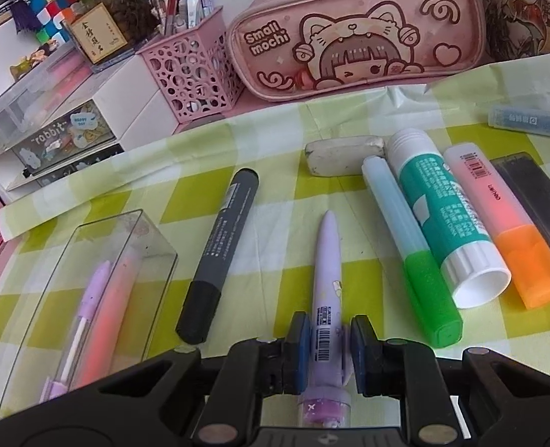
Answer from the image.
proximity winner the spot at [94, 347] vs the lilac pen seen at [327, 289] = The lilac pen seen at [327, 289].
